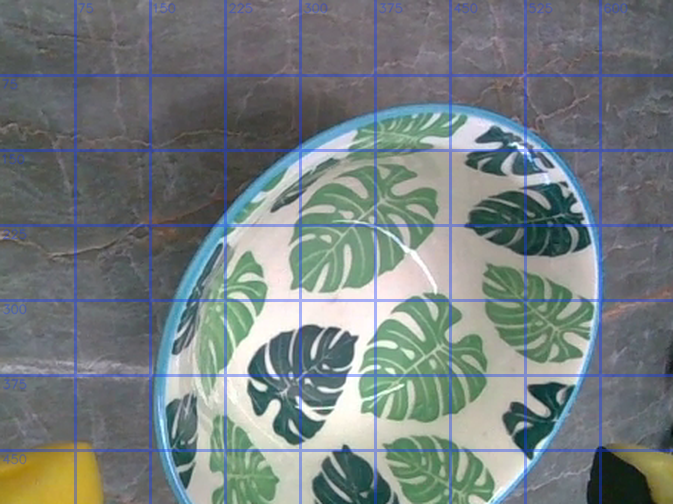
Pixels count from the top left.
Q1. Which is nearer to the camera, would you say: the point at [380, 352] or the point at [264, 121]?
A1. the point at [264, 121]

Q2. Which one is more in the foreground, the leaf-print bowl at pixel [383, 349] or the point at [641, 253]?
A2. the leaf-print bowl at pixel [383, 349]

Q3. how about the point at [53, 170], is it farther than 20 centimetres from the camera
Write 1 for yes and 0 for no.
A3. 0

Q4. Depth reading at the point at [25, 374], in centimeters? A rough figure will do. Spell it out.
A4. fifteen centimetres

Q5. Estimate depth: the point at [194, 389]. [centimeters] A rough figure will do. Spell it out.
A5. thirteen centimetres

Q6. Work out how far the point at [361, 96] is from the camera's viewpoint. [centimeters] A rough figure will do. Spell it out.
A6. seventeen centimetres

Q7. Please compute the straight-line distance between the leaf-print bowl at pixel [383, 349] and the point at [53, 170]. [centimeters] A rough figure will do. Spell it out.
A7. eleven centimetres

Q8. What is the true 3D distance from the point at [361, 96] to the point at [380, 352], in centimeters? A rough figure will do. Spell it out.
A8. eight centimetres

